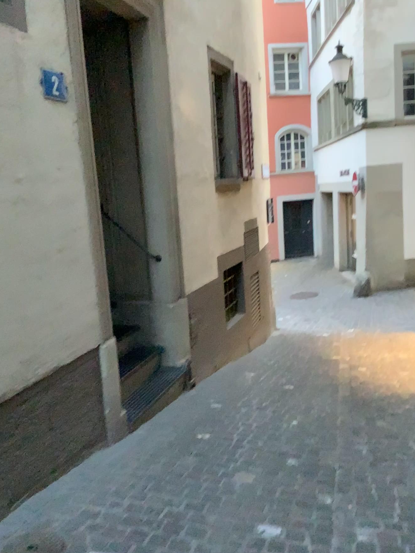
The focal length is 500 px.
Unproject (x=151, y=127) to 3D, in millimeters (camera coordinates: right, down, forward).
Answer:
(-485, -1280, 4269)

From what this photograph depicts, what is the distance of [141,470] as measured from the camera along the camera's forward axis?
296 centimetres

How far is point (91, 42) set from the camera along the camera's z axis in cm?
422

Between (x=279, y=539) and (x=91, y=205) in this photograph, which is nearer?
(x=279, y=539)

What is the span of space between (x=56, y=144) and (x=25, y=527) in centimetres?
198

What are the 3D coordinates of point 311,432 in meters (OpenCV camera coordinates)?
(0.76, 1.14, 3.70)

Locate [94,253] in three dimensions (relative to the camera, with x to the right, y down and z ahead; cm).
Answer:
(-74, -15, 326)

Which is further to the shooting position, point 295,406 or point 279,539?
point 295,406

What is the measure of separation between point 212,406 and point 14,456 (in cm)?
197

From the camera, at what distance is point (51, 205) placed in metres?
2.79

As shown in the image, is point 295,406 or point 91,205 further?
point 295,406

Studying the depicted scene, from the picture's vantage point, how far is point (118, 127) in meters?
4.26

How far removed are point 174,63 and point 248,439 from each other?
325 cm

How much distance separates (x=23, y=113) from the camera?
2.55 metres

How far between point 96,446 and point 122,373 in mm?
960

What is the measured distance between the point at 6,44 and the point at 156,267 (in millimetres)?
2331

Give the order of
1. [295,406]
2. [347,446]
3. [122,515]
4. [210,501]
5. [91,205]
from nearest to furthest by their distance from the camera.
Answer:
[122,515]
[210,501]
[91,205]
[347,446]
[295,406]

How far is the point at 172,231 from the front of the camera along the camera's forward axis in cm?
444

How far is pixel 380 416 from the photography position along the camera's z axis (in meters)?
4.09

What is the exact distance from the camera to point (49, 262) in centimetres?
277

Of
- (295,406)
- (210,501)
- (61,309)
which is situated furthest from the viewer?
(295,406)

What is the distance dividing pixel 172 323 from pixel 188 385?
67 cm

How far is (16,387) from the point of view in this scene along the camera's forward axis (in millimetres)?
2496
